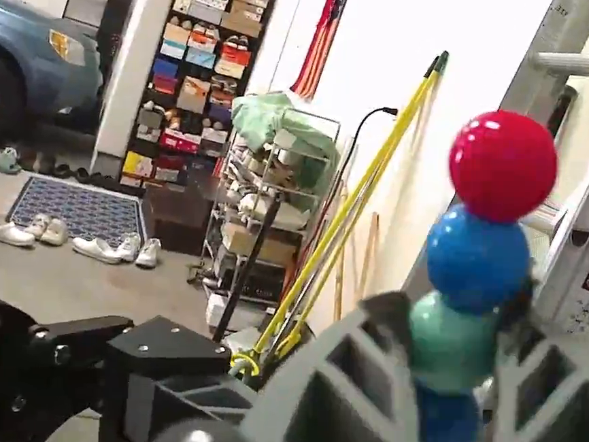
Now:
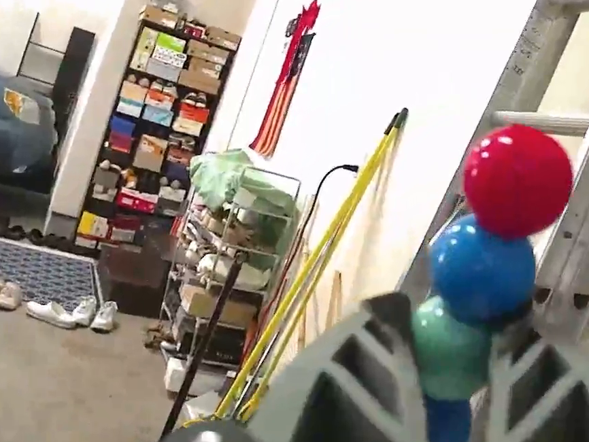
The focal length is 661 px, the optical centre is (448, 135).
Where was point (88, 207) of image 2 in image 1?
[133, 147]
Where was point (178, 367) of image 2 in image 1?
[219, 303]
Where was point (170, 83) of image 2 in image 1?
[212, 26]
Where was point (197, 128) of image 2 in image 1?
[239, 70]
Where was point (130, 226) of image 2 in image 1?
[173, 166]
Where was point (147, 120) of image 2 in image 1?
[190, 61]
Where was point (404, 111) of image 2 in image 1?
[444, 55]
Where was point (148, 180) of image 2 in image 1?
[191, 121]
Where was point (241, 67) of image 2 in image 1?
[282, 10]
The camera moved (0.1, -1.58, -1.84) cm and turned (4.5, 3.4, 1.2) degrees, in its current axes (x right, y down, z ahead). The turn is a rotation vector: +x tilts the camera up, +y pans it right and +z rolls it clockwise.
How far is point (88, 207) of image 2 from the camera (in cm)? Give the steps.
Match in image 1: (133, 147)
Lens distortion: too large to triangulate
Depth by eye ≈ 488.5 cm
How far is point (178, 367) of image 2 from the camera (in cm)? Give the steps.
Match in image 1: (219, 303)
Lens distortion: too large to triangulate
Depth by eye ≈ 289.7 cm
